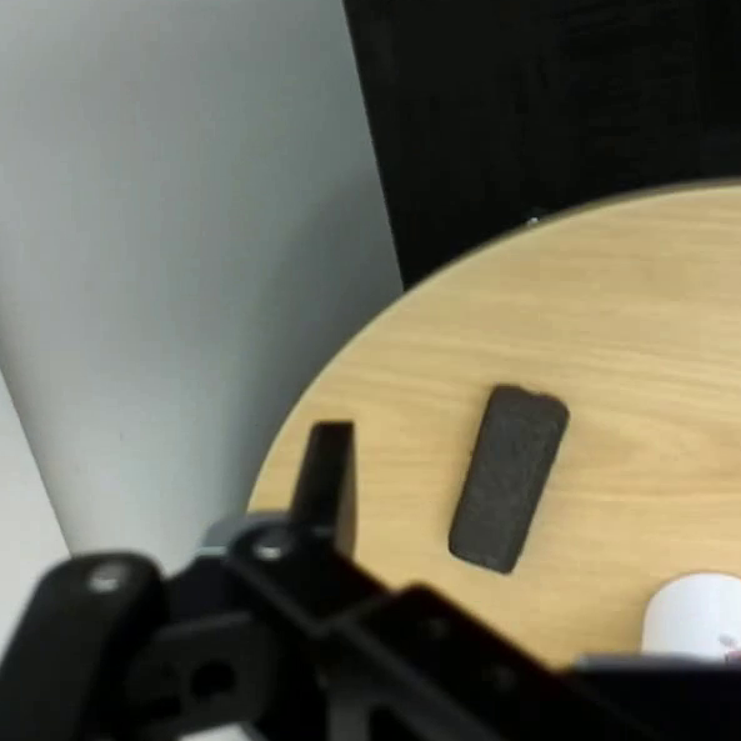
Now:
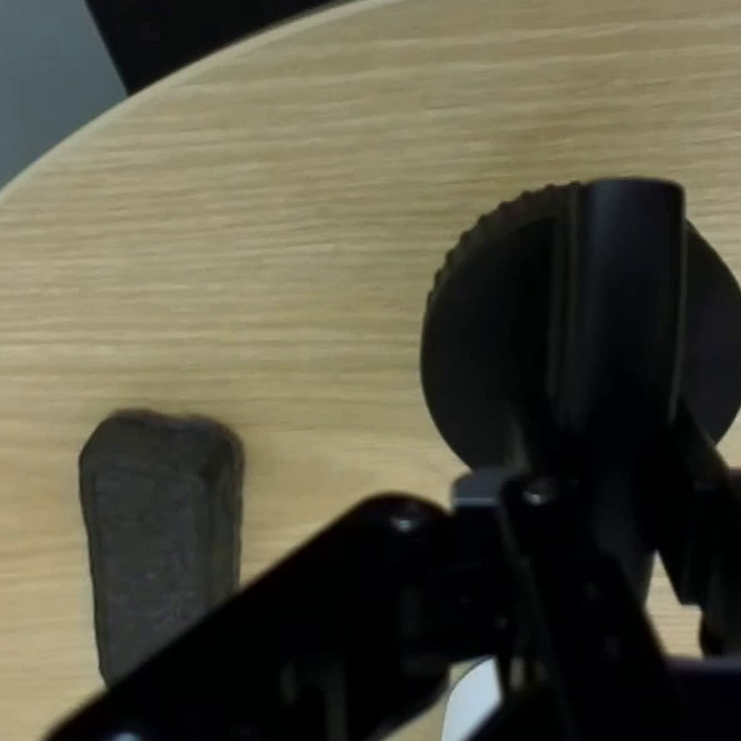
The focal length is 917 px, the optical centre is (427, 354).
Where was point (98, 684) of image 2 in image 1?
[433, 554]
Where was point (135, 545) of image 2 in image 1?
[503, 460]
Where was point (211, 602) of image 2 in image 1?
[531, 503]
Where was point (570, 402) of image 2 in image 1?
moved
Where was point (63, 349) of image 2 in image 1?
[481, 343]
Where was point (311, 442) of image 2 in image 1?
[611, 419]
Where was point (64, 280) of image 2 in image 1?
[496, 305]
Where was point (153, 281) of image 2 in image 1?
[547, 313]
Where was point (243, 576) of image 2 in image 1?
[542, 498]
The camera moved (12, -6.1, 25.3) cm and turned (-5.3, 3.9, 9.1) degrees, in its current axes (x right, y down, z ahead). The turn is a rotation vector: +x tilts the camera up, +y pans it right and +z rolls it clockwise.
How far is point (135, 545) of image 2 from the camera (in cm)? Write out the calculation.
In image 1: (503, 460)
Lens distortion: small
Corrected for the turn = (503, 460) rotated by (5.3, -3.9, -9.1) degrees = (449, 367)
Shift in x = 449 - 135 = 314 px
Pixels from centre = 449 - 427 = 22 px
Depth = (focal length * move right - pixels from centre * move ahead) / shift = (917 * 12 - 22 * 25.3) / 314 = (11004 - 556.6) / 314 = 10447.4 / 314 = 33.3 cm
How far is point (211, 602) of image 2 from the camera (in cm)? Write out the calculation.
In image 1: (531, 503)
Lens distortion: small
Corrected for the turn = (531, 503) rotated by (5.3, -3.9, -9.1) degrees = (483, 404)
Shift in x = 483 - 211 = 272 px
Pixels from centre = 483 - 427 = 56 px
Depth = (focal length * move right - pixels from centre * move ahead) / shift = (917 * 12 - 56 * 25.3) / 272 = (11004 - 1416.8) / 272 = 9587.2 / 272 = 35.2 cm
